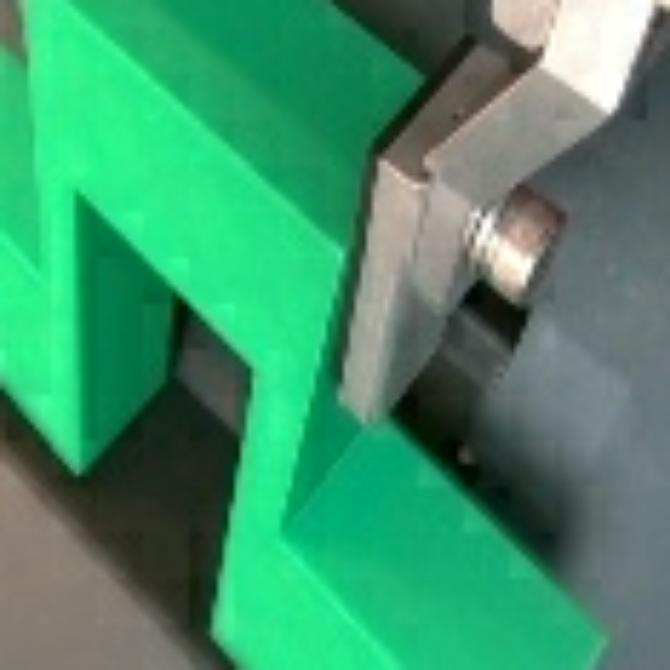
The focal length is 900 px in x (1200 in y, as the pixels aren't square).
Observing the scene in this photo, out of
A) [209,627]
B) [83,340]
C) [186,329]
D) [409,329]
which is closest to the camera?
[409,329]

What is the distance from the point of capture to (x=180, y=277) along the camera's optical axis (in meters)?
0.146

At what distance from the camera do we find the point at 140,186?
0.466 ft

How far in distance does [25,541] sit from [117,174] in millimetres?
140

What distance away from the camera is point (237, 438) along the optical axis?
0.742 feet

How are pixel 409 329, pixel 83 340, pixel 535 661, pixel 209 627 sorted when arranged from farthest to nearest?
1. pixel 209 627
2. pixel 83 340
3. pixel 535 661
4. pixel 409 329

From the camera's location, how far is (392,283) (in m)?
0.114

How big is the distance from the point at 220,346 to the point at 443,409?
55 millimetres

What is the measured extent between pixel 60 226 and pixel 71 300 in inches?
0.56

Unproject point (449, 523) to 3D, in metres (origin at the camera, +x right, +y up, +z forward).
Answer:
(0.020, -0.026, 0.168)

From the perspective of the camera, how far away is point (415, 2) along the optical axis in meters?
0.213

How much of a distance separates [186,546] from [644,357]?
0.107m

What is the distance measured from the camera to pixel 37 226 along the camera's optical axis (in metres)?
0.182

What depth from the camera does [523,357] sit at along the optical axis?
215mm

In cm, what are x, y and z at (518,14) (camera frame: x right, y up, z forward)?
(2.1, 2.8, 11.1)

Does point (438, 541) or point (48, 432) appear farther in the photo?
point (48, 432)

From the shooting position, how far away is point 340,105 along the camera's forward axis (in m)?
0.133

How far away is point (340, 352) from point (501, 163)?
4.1 centimetres

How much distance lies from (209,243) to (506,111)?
0.050 m

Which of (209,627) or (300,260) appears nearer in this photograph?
(300,260)

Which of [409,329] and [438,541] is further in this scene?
[438,541]

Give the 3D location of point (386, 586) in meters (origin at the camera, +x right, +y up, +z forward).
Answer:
(0.009, -0.033, 0.159)

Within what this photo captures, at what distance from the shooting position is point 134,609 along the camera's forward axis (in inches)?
9.73
